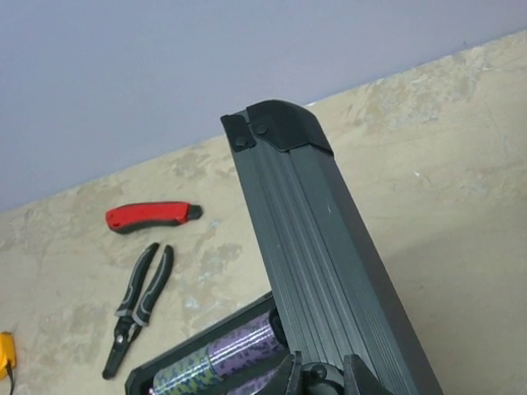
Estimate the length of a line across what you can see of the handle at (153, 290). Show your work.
Actual span ≈ 9.8 cm
Edge pixels: (138, 323), (173, 250)
Span in pixels = √((173 - 138)² + (323 - 250)²) = 81 px
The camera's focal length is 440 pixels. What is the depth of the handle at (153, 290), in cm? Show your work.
Distance from the camera = focal length · actual span / span in pixels = 440 · 9.8 / 81 = 53.2 cm
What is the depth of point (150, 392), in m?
0.42
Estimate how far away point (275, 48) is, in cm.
48.7
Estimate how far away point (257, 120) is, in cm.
22.2
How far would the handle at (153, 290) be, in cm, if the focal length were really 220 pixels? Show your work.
Distance from the camera = focal length · actual span / span in pixels = 220 · 9.8 / 81 = 26.6 cm
